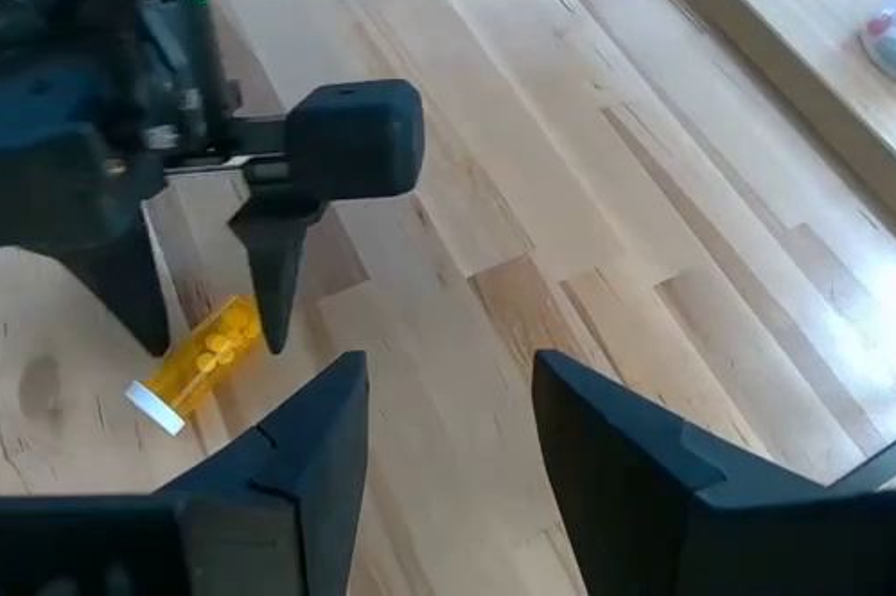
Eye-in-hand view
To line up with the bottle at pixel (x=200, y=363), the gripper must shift left.
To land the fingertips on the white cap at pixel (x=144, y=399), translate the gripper 11.4 cm left, 7.1 cm down and 10.1 cm forward.
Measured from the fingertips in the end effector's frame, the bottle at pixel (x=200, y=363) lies 9.8 cm left, 6.7 cm down and 12.3 cm forward.
